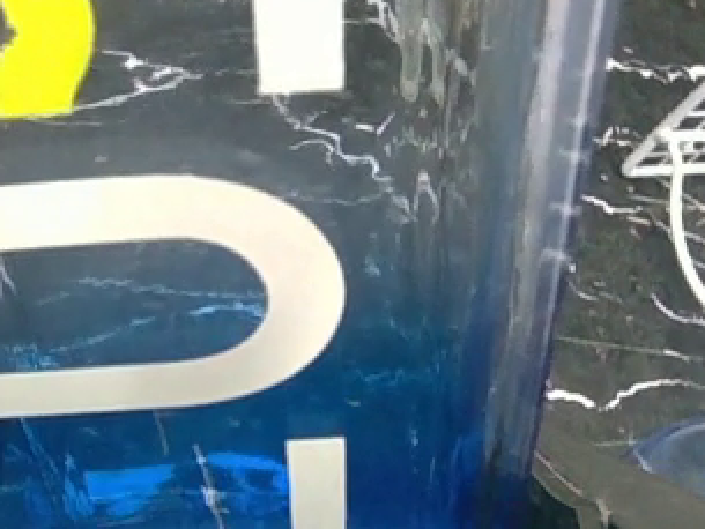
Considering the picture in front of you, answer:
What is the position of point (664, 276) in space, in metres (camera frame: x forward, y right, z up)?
(0.380, 0.112, -0.004)

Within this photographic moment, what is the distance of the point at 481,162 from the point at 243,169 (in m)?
0.014

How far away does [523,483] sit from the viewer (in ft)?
0.269

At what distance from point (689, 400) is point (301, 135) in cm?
33.0

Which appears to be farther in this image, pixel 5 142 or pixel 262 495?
pixel 262 495

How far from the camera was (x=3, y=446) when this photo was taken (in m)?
0.070

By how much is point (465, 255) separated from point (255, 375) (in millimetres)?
16

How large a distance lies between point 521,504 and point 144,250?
0.041 meters

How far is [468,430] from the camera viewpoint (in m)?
0.074

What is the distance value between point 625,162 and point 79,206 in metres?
0.355

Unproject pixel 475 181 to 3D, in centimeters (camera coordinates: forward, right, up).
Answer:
(6.0, 0.7, 0.5)

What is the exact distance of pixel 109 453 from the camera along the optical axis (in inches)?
2.79

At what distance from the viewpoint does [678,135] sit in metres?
0.374

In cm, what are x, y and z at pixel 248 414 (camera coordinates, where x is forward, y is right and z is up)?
(6.9, -0.7, -1.0)

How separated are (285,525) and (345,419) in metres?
0.013

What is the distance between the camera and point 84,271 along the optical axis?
0.197 feet

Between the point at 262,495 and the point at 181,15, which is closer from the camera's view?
the point at 181,15

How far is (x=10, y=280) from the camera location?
0.060m

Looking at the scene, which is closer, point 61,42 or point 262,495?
point 61,42

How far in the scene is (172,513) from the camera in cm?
7.6

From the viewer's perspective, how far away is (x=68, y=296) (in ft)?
0.201
